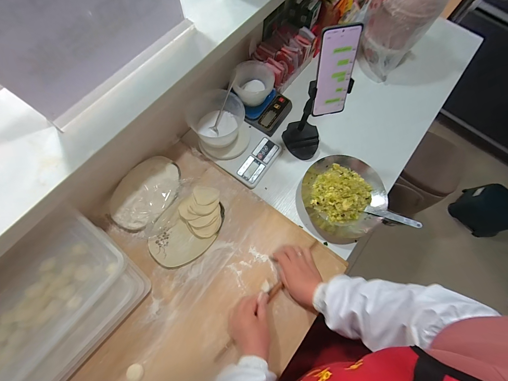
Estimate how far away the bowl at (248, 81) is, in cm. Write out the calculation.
Edge pixels: (253, 60), (253, 106)
True size across the view: about 13.7 cm
Size in pixels = 106 - 60 = 46 px
Focal length: about 230 px
Distance from the camera = focal length * true size / size in pixels = 230 * 13.7 / 46 = 68.5 cm
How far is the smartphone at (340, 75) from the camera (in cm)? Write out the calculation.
Edge pixels: (343, 25), (325, 115)
True size across the view: about 17.8 cm
Size in pixels = sqrt((343 - 325)^2 + (115 - 25)^2) = 92 px
Distance from the camera = focal length * true size / size in pixels = 230 * 17.8 / 92 = 44.5 cm
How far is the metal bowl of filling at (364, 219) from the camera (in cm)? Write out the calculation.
Edge pixels: (343, 154), (343, 243)
True size across the view: about 24.3 cm
Size in pixels = 243 - 154 = 89 px
Distance from the camera = focal length * true size / size in pixels = 230 * 24.3 / 89 = 62.8 cm
